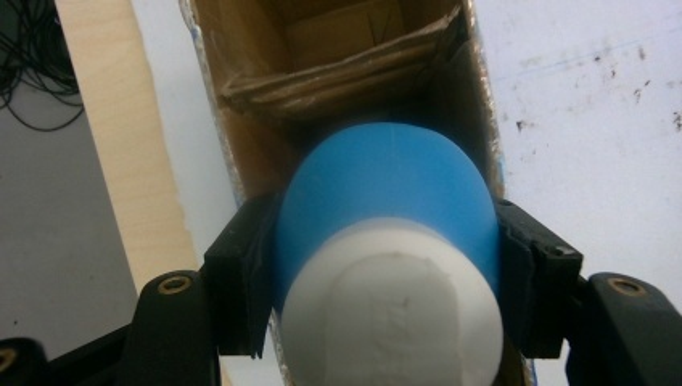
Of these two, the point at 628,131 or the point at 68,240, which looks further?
the point at 68,240

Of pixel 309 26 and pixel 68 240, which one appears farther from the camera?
pixel 68 240

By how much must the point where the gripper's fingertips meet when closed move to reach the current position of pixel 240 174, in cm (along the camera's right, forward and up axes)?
(-5.1, 3.1, 1.5)

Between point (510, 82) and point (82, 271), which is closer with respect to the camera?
point (510, 82)

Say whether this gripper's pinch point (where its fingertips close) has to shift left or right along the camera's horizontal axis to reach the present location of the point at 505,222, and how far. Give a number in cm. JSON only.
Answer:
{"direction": "right", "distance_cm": 3.3}

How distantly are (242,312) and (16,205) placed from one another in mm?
1452

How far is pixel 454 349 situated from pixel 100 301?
135.1 cm

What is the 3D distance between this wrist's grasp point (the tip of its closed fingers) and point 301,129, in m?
0.148

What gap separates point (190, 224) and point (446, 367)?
321mm

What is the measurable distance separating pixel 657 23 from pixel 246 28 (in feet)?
1.005

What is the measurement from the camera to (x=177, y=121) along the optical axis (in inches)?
12.86

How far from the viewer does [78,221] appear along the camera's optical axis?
42.80 inches

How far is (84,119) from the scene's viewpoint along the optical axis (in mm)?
1054

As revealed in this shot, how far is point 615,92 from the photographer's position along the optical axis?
0.274 meters

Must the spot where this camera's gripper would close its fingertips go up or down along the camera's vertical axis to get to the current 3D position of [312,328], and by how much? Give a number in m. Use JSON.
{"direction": "down", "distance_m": 0.016}

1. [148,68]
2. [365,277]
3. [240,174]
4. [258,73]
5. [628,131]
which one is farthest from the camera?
[148,68]

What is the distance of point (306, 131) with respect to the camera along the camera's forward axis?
257mm

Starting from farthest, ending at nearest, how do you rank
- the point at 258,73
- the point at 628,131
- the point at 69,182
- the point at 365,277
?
the point at 69,182, the point at 628,131, the point at 258,73, the point at 365,277

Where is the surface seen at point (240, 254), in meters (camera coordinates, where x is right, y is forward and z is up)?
(-0.021, 0.074, -0.013)

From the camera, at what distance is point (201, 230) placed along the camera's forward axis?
1.090 feet

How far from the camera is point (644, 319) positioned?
0.061m

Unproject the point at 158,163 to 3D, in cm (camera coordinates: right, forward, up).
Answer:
(-18.1, 34.4, 3.0)

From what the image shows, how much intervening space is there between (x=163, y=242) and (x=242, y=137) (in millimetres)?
250

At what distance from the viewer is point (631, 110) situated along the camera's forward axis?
0.273 metres

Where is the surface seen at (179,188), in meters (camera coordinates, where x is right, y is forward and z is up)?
(-0.155, 0.333, 0.004)

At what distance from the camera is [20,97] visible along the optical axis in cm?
107.5

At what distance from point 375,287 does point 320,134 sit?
23.5 cm
